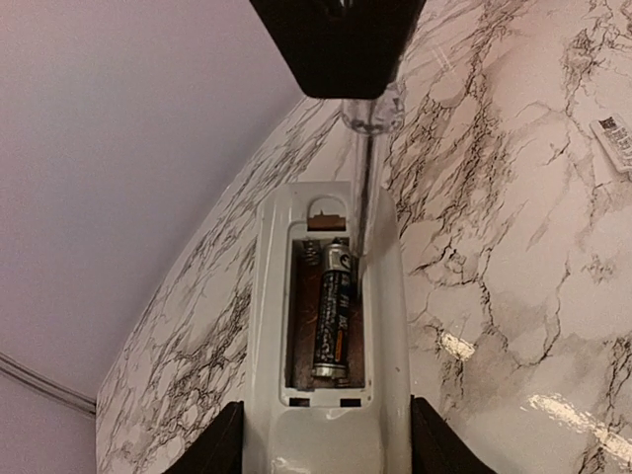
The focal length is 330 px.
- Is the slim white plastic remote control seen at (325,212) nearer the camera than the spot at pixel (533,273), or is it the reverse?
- The closer one is the slim white plastic remote control seen at (325,212).
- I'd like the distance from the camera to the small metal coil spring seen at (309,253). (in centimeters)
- It's about 11 cm away.
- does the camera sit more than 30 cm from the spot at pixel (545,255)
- Nope.
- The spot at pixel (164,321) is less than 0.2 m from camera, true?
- Nope.
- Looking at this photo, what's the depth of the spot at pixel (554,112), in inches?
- It's roughly 7 in from the lens.
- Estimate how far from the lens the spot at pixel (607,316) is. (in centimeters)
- About 11 cm.
